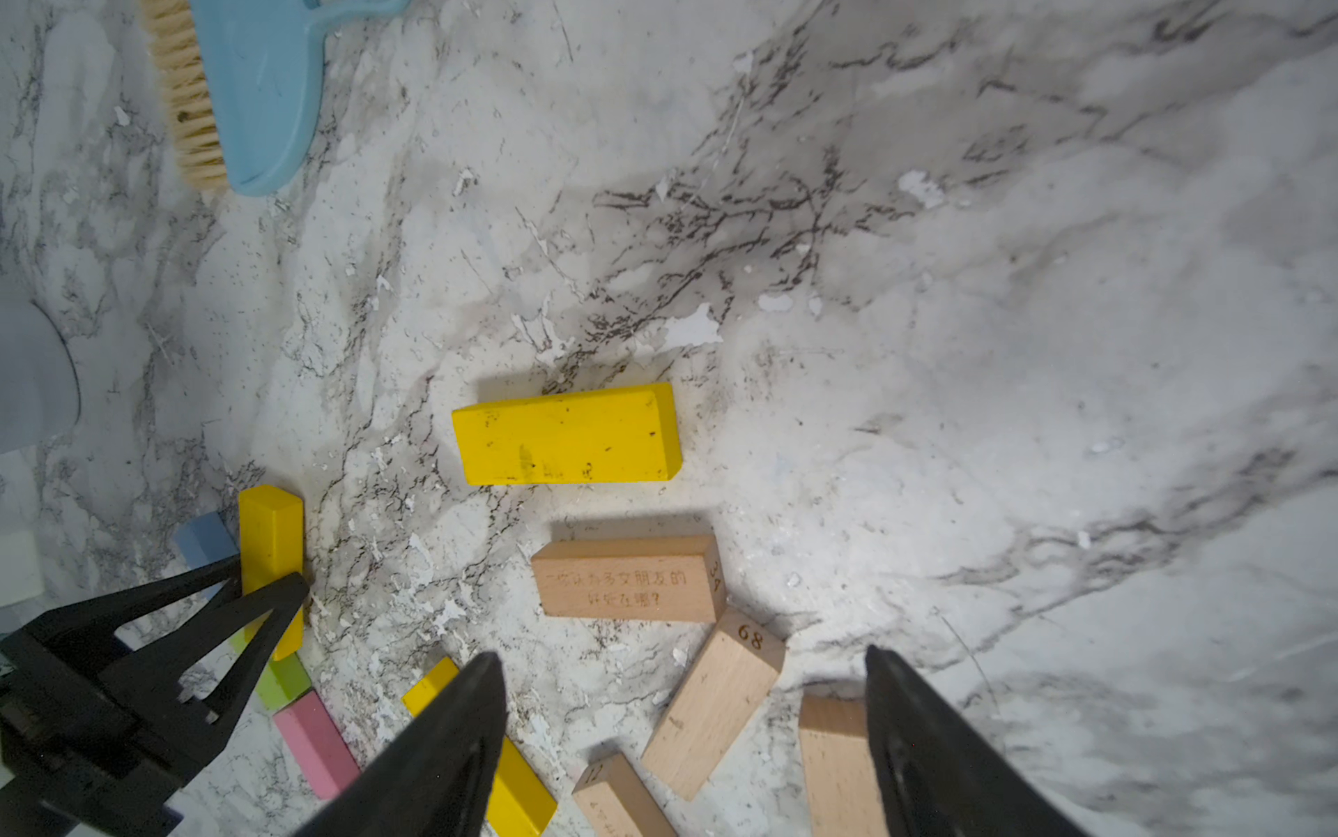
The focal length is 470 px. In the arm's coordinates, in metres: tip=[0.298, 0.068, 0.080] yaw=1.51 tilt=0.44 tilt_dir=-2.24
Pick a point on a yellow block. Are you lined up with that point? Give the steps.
Yellow block: pixel (582, 437)
Going straight down, the gripper lands at: (754, 523)
Gap right in the image: about -0.060 m
Gap up in the image: about 0.027 m
Image right, in the arm's axes = (cos(yaw), sin(yaw)) = (cos(1.51), sin(1.51)) = (0.061, 0.998)
Image up, in the arm's axes = (-sin(yaw), cos(yaw)) = (-0.998, 0.061)
Move = gap right * image right + gap up * image up = -0.060 * (0.061, 0.998) + 0.027 * (-0.998, 0.061) = (-0.031, -0.058) m
Target = tip + move = (0.298, 0.068) + (-0.031, -0.058) = (0.267, 0.010) m
Distance to move = sqrt((-0.031)^2 + (-0.058)^2) = 0.066 m
Lined up (within 0.02 m)? 0.066 >= 0.02, so no
